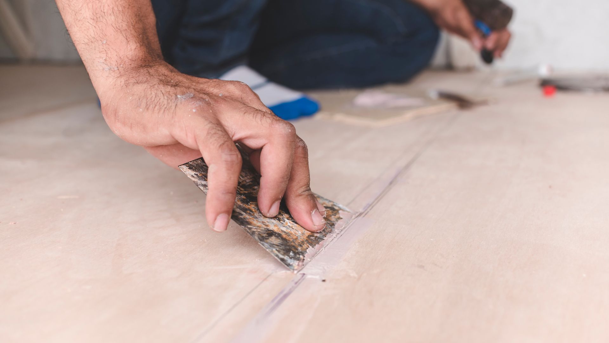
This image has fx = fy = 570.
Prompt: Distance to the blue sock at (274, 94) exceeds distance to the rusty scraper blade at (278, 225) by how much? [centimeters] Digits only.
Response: 36.9

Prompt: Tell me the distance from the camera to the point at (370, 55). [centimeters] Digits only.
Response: 102.3

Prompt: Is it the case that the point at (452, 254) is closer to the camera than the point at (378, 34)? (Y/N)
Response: Y

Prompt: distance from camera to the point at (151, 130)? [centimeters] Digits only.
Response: 39.5

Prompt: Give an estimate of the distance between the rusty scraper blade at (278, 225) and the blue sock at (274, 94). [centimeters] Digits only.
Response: 39.6

